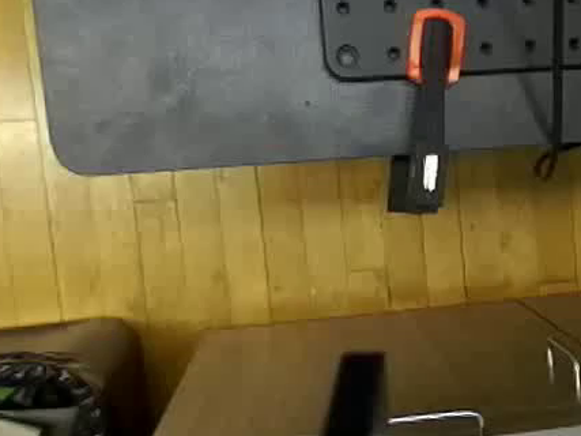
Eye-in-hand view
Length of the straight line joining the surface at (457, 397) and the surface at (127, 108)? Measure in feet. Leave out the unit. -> 1.5
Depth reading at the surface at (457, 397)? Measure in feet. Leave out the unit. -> 2.9
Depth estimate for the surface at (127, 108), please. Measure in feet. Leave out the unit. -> 1.8
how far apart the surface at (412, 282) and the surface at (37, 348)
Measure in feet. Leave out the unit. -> 1.8
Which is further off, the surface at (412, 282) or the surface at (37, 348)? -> surface at (412, 282)
